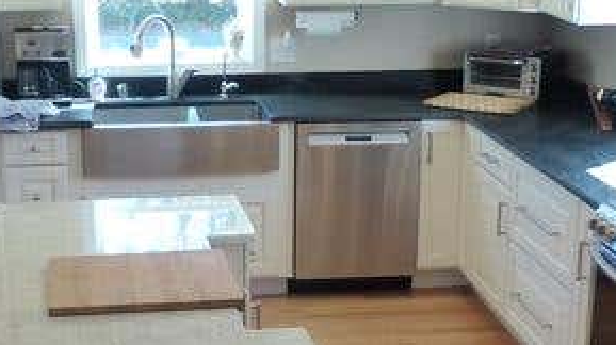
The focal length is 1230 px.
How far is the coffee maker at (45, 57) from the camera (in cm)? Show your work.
Opposite edges: (45, 24), (45, 98)
Real span ≈ 34.6 cm
Span in the image = 98 - 24 = 74 px
Distance from the camera = focal length · real span / span in the image = 1230 · 34.6 / 74 = 575.1 cm
